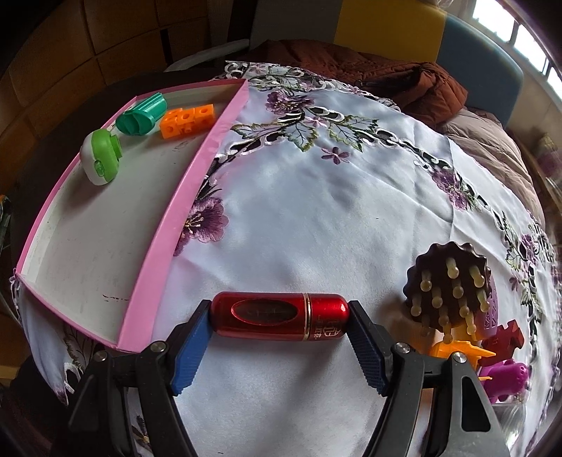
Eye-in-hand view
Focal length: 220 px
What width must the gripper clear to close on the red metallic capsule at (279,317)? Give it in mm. about 24 mm
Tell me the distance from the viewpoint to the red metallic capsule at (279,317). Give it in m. about 0.10 m
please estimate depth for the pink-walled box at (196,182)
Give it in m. about 0.15 m
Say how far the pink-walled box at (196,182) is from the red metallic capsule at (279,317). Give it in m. about 0.11 m
